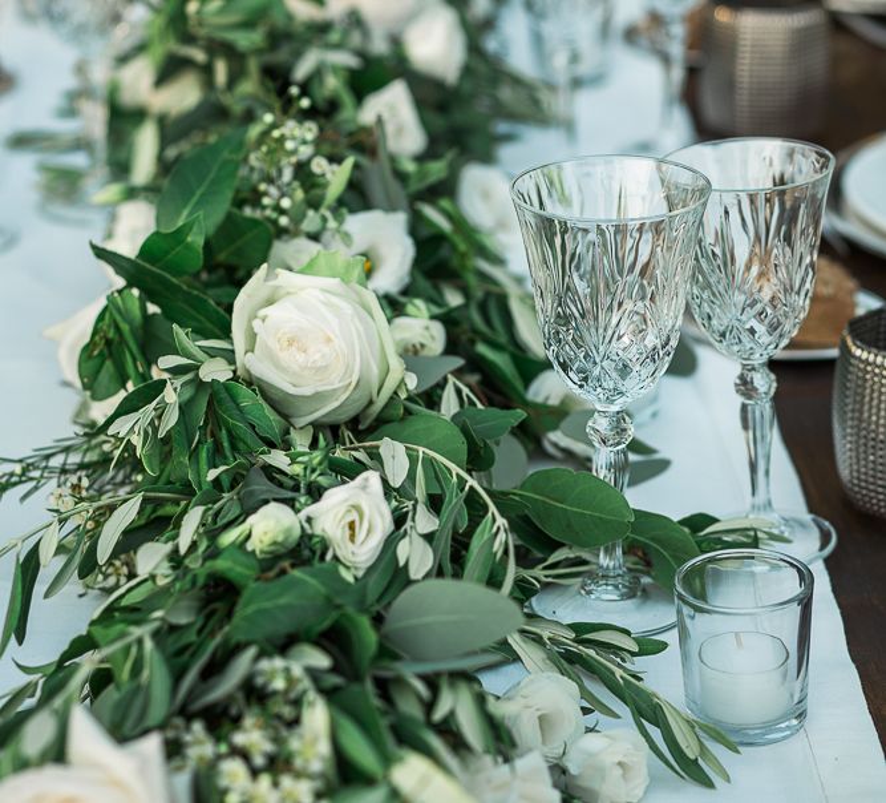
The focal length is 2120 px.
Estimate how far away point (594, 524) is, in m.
0.86
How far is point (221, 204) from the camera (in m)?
1.00
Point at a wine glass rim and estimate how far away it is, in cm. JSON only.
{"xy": [611, 220], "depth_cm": 82.3}
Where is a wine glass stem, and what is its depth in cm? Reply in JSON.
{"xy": [615, 475], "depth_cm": 89.8}
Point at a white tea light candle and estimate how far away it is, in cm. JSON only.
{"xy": [744, 678], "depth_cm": 80.0}
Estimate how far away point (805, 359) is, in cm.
112.8
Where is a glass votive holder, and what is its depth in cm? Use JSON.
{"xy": [745, 641], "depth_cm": 79.9}
